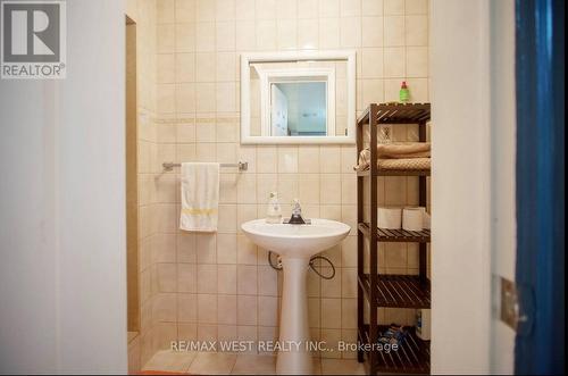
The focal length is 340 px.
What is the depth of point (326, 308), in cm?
162.1
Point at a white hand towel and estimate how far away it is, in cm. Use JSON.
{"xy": [200, 197], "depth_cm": 159.7}
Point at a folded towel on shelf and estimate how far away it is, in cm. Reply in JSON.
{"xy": [398, 157], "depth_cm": 133.1}
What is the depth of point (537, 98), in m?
0.637
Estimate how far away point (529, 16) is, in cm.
64.6
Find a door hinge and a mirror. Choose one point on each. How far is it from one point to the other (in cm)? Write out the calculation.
Door hinge: at (517, 306), depth ≈ 65.7 cm
Mirror: at (298, 98), depth ≈ 160.2 cm
Difference across the image ≈ 76.2 cm
Depth difference = 160.2 - 65.7 = 94.5 cm
Total distance = sqrt(difference across the image^2 + depth difference^2) = sqrt(76.2^2 + 94.5^2) = 121.4 cm
